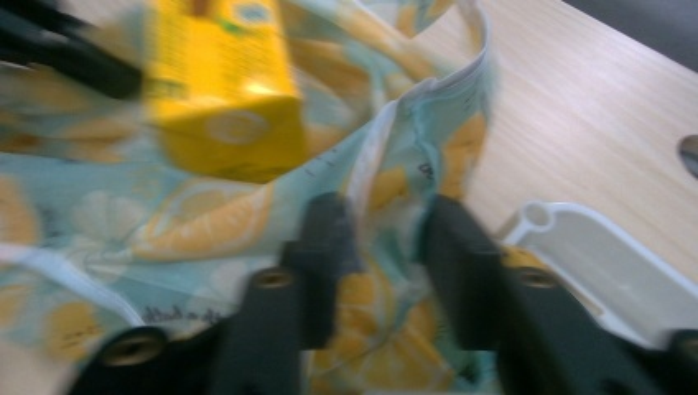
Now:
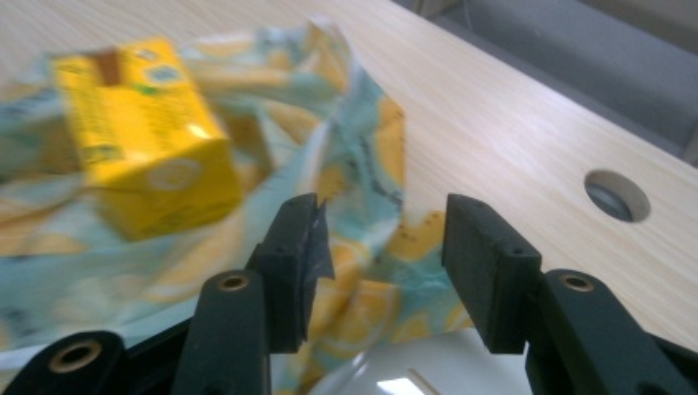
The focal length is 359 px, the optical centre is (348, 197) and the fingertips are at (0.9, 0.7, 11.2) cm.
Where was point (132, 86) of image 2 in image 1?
[217, 20]
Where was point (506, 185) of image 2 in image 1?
[587, 149]
